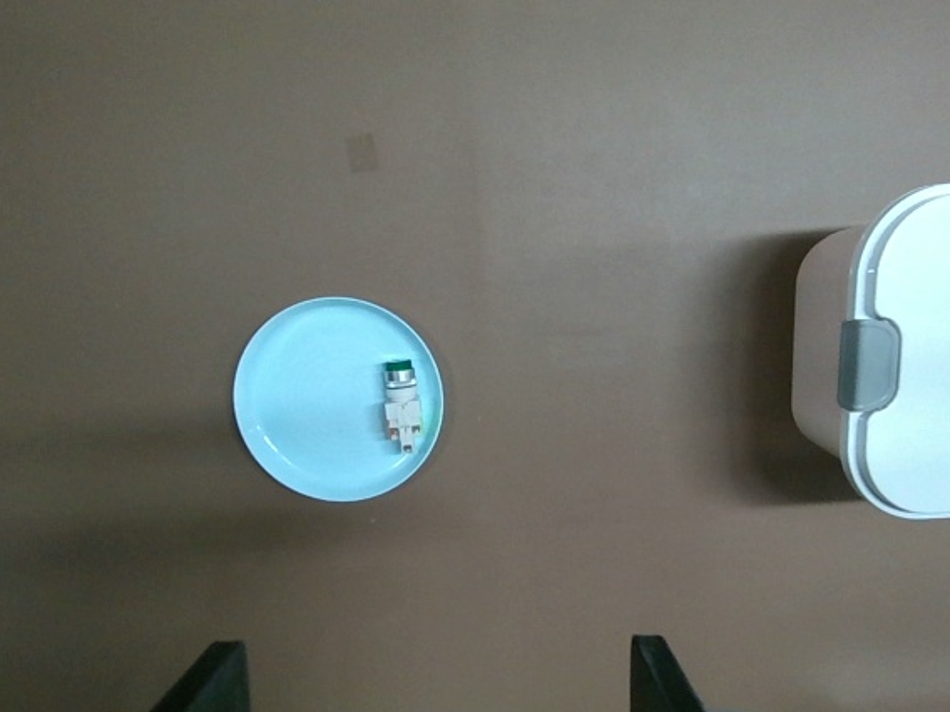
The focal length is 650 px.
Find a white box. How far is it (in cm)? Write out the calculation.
Location: (947, 351)
Edges: (903, 198), (903, 517)
Size in pixels = 517 − 198 = 319 px
Physical size ≈ 22.8 cm
Depth = focal length × physical size / size in pixels = 650 × 22.8 / 319 = 46.5 cm
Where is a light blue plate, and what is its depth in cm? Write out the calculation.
Location: (303, 401)
Edges: (233, 400), (444, 400)
Size in pixels = 444 − 233 = 211 px
Physical size ≈ 18.8 cm
Depth = focal length × physical size / size in pixels = 650 × 18.8 / 211 = 57.9 cm
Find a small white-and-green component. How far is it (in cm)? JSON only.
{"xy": [400, 406], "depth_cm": 56.0}
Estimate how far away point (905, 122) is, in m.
0.564
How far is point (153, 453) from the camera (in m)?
0.593
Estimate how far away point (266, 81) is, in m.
0.537
